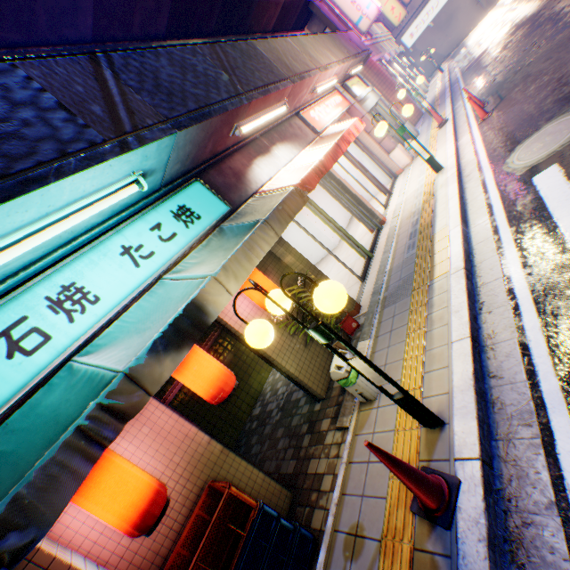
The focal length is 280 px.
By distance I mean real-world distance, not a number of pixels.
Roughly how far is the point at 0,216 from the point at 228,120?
11.3 feet

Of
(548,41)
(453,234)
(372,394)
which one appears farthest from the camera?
(548,41)

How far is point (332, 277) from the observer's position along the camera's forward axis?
9.58 m

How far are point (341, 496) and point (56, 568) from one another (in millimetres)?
2657

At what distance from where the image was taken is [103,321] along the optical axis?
118 inches

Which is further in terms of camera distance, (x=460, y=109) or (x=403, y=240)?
(x=460, y=109)

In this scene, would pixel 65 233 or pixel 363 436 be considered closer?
pixel 65 233

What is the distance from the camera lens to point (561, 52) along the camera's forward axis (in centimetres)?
728

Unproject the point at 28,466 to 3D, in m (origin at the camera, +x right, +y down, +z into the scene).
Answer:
(-1.81, 1.28, 2.01)

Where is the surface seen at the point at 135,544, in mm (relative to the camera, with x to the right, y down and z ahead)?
(-1524, 2653, 2912)

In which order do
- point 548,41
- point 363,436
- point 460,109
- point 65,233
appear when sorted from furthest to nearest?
point 460,109 → point 548,41 → point 363,436 → point 65,233

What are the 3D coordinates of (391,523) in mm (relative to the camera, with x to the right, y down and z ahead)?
(982, 2198, 2629)

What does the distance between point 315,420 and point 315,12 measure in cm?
1547

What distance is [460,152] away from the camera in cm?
831

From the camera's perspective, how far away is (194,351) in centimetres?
344

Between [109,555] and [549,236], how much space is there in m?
6.13

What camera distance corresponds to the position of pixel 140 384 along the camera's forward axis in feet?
7.61

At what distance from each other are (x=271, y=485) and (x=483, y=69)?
61.2 ft

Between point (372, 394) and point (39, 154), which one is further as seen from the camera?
point (372, 394)

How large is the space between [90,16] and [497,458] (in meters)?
8.45

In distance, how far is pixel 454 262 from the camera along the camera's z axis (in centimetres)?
456

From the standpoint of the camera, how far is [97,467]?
98.7 inches

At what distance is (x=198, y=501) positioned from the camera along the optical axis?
335 centimetres
